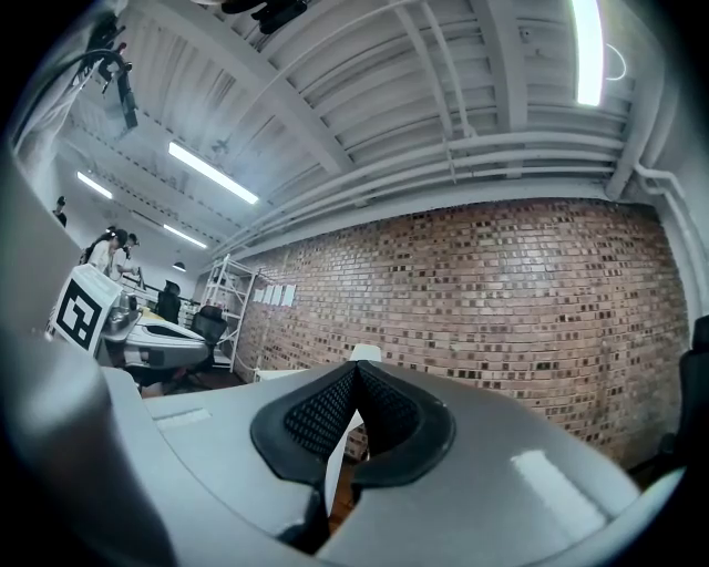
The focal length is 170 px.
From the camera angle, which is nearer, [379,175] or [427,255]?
[427,255]

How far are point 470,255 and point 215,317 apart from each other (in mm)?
2929

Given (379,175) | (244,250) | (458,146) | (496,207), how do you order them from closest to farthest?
(458,146) < (496,207) < (379,175) < (244,250)

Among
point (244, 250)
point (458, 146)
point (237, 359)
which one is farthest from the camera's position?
point (244, 250)

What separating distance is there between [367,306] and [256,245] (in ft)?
10.79

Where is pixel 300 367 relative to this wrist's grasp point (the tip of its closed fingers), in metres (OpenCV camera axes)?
(-0.594, 0.900, 1.525)

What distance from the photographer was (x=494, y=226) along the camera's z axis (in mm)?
1117

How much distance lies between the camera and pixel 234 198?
99.29 inches

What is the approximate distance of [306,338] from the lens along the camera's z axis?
1732 mm

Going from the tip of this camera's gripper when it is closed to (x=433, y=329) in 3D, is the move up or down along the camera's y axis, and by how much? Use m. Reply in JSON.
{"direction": "down", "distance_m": 0.318}

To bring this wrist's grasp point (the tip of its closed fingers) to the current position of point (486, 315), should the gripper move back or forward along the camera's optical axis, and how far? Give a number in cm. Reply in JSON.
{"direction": "forward", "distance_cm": 86.4}

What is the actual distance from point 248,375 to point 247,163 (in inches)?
121.98

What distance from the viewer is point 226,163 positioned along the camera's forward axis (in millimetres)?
1770

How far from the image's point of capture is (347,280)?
5.629 feet

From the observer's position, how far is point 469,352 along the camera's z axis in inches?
37.40

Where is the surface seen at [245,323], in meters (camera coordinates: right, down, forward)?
(-1.957, 0.793, 2.576)

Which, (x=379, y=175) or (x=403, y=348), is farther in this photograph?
(x=379, y=175)

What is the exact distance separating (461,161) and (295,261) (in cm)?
229.1

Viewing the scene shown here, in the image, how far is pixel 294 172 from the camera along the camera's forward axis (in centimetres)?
195.9

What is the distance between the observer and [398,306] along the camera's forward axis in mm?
1341

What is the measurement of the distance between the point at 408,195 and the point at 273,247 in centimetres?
249.9

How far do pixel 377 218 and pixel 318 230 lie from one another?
925mm

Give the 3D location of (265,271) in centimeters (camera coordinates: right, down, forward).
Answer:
(-162.9, -12.8, 276.7)

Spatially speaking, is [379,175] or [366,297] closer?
[366,297]

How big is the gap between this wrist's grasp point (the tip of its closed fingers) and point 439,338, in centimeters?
121.4

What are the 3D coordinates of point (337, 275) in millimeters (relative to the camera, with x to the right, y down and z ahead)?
(-210, -42, 1821)

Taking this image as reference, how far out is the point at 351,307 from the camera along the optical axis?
1573 millimetres
